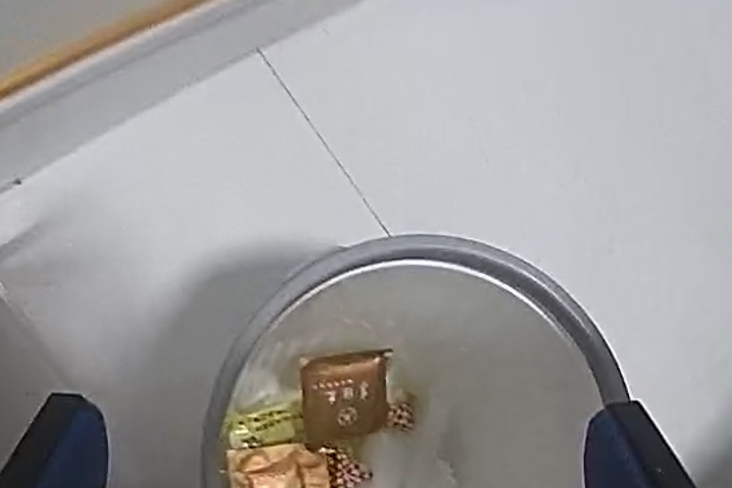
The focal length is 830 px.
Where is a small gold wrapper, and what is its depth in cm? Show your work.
Pixel: (345, 385)
Edge pixels: (303, 401), (388, 396)
Size in pixels = √((388 − 303)² + (401 − 396)²) = 85 px
Actual size ≈ 5.3 cm
Distance = focal length × actual size ÷ size in pixels = 830 × 5.3 ÷ 85 = 51.8 cm
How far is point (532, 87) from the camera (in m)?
0.665
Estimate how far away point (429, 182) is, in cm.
61.7
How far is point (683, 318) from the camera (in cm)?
61.7
